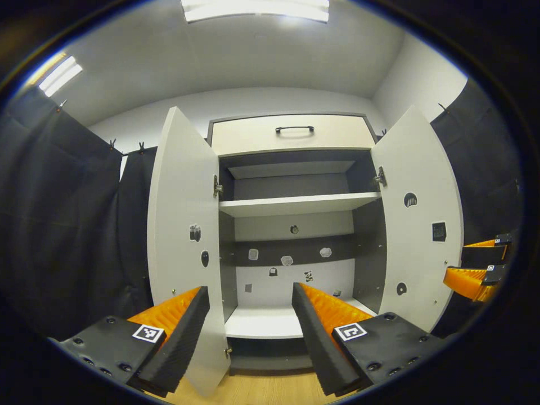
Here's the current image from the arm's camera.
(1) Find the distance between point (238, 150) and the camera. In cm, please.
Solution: 35.7 centimeters
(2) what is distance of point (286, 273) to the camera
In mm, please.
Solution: 469 millimeters
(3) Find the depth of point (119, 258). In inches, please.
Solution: 25.4 inches
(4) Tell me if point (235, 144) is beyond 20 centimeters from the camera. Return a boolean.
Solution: True
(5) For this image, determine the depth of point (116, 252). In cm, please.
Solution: 64.1 centimeters
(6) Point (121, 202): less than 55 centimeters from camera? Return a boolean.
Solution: False
